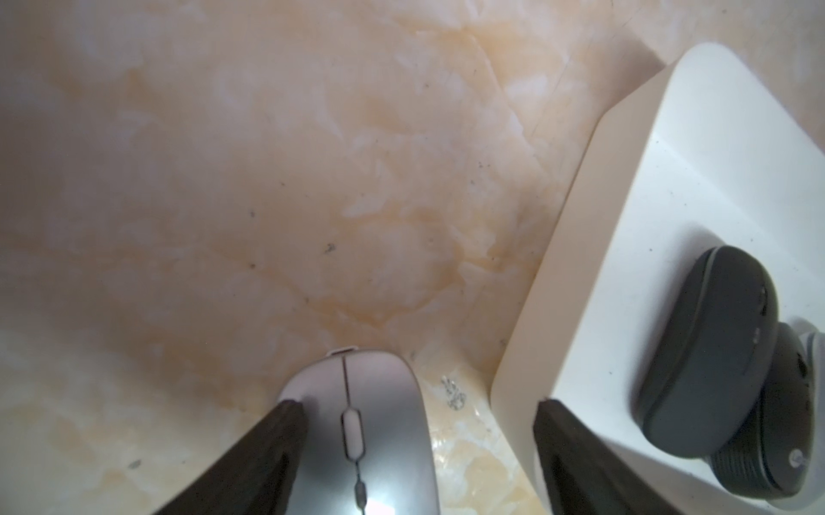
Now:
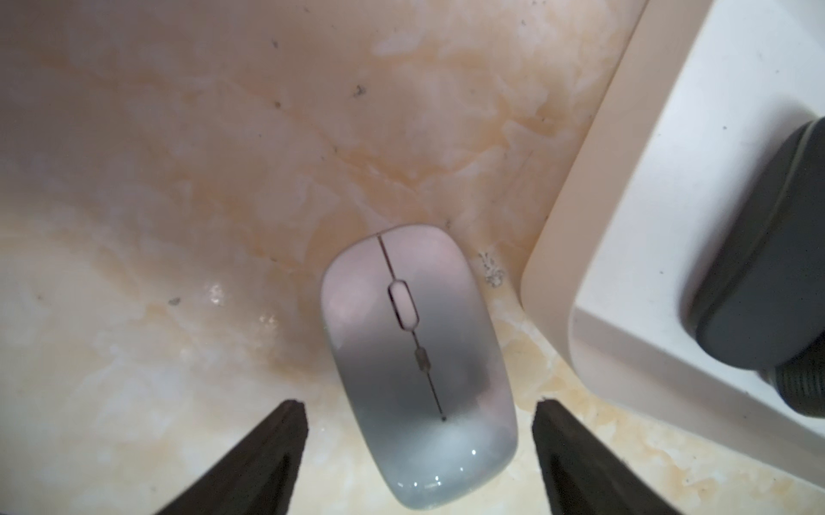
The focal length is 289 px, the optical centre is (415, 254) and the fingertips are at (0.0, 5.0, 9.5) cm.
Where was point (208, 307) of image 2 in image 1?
[170, 466]
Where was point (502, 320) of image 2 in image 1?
[465, 440]
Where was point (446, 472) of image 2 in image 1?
out of view
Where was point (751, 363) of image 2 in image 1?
[692, 452]
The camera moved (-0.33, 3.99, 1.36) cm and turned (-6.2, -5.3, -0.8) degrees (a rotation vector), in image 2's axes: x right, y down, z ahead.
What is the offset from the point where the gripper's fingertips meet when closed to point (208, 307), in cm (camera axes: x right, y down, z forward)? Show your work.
In image 1: (170, 466)
Lens distortion: small, but non-square pixels can throw off triangulation
Estimated depth ≈ 10.4 cm
Right of the camera = (x - centre x) × depth / focal length = (208 - 415) × 10.4 / 289 = -7.4 cm
Down from the camera = (y - centre y) × depth / focal length = (307 - 254) × 10.4 / 289 = 1.9 cm
Offset = (right, down, depth) - fingertips = (-7.4, 1.9, 10.4) - (0.0, 5.0, 9.5) = (-7.4, -3.1, 0.9) cm
Would the fingertips close on that exact spot? no
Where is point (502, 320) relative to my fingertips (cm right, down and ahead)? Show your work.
In image 1: (465, 440)
Lens distortion: small, but non-square pixels can throw off triangulation
Estimated depth ≈ 12.7 cm
Right of the camera ≈ 3.9 cm
Down from the camera ≈ 2.7 cm
Offset = (right, down, depth) - fingertips = (3.9, 2.7, 12.7) - (0.0, 5.0, 9.5) = (3.9, -2.3, 3.2) cm
Would the fingertips close on that exact spot? no
